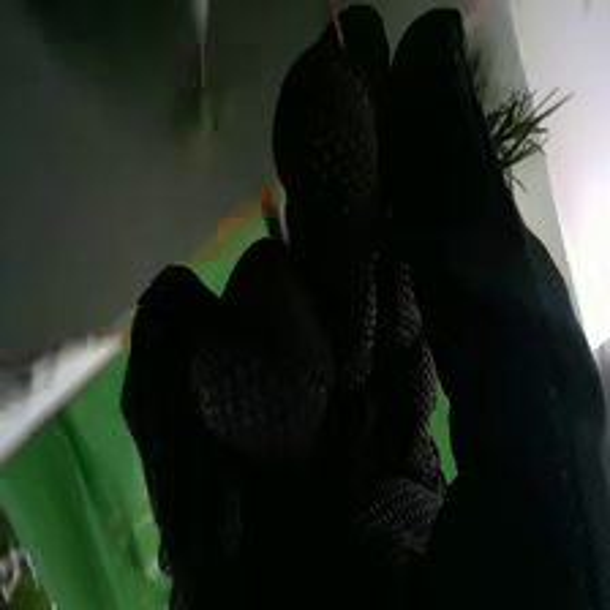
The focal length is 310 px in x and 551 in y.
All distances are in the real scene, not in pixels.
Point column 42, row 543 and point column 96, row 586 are 20.6cm apart.
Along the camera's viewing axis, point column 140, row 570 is 121.9cm out.
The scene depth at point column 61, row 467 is 115.8cm.
